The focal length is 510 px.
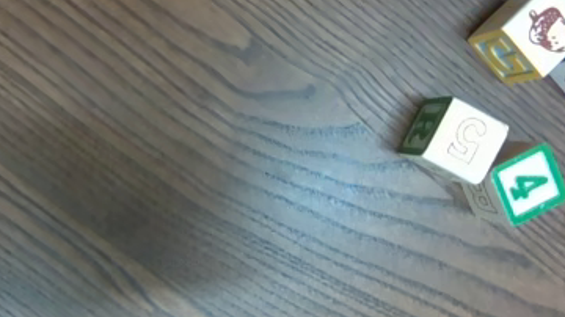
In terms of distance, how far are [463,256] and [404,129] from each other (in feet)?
0.24

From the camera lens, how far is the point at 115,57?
238 millimetres

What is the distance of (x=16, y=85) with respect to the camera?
0.754 feet

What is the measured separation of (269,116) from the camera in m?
0.25

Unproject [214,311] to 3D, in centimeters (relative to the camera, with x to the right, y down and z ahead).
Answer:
(-3.5, 7.8, 25.3)

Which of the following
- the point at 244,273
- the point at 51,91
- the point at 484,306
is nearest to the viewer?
the point at 51,91

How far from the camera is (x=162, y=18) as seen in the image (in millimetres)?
242

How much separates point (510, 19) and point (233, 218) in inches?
6.06

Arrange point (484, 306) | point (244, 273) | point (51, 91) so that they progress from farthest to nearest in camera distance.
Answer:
point (484, 306) → point (244, 273) → point (51, 91)

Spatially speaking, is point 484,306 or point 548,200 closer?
point 548,200

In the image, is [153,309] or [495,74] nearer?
[153,309]

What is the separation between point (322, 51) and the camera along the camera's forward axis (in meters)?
0.26

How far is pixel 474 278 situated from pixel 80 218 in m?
0.20

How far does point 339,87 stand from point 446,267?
0.359 feet

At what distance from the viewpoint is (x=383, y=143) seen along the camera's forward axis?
26.5cm

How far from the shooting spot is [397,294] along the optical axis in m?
0.27

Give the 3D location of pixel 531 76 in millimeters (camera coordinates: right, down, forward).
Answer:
(112, -37, 252)

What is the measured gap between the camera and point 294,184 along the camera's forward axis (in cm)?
25.8

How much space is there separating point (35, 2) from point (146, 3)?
0.05 metres

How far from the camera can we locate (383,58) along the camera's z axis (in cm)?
26.4

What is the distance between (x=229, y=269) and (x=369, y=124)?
0.329 ft

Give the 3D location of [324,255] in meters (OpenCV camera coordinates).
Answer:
(0.020, 0.049, 0.262)
